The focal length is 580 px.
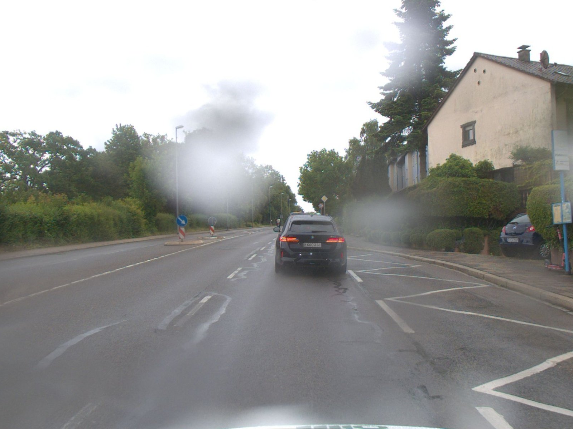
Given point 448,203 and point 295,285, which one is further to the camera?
point 448,203

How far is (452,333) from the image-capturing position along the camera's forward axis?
7.48 metres

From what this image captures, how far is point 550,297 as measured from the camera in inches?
418

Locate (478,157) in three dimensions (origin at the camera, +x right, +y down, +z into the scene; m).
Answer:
(10.15, -2.88, 30.06)

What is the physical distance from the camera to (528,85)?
1056 inches

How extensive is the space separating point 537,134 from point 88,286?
2161cm

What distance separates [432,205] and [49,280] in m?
15.8

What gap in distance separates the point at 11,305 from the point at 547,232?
1268 cm

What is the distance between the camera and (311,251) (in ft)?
46.4

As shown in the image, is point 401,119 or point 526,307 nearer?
point 526,307

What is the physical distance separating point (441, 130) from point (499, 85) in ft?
16.6

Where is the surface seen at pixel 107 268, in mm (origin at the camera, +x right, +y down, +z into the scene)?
(-4996, 1450, 16427)

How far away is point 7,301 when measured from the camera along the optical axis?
33.8 ft

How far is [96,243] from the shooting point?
35.9 metres

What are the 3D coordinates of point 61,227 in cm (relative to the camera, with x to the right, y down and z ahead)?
(-1280, 70, 3356)

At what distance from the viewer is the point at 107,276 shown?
14169 mm

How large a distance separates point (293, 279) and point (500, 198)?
13601mm

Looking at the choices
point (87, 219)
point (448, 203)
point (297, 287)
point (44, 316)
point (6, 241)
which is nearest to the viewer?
point (44, 316)

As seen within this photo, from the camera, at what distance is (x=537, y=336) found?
7250 mm

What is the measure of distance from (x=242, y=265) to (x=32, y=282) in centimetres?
596

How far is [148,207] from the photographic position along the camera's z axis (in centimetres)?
5407

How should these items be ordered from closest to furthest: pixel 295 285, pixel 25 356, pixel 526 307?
pixel 25 356, pixel 526 307, pixel 295 285
